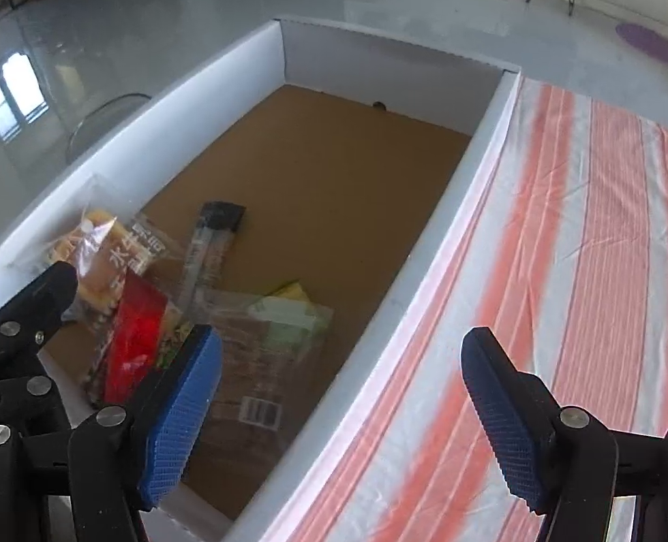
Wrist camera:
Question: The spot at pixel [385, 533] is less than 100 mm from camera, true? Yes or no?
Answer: no

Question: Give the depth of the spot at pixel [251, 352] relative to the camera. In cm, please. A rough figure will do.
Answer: From the viewpoint of this photo, the spot at pixel [251, 352] is 30 cm away.

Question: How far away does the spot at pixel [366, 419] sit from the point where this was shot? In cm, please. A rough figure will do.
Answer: Seen from the camera, the spot at pixel [366, 419] lies at a depth of 27 cm.

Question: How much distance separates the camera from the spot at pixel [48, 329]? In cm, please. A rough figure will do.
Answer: The distance from the camera to the spot at pixel [48, 329] is 12 cm.

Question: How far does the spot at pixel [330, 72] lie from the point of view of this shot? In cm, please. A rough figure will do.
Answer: Along the camera's viewing axis, the spot at pixel [330, 72] is 45 cm out.

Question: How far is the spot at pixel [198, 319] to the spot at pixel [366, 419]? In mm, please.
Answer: As the crow flies, the spot at pixel [198, 319] to the spot at pixel [366, 419] is 140 mm.

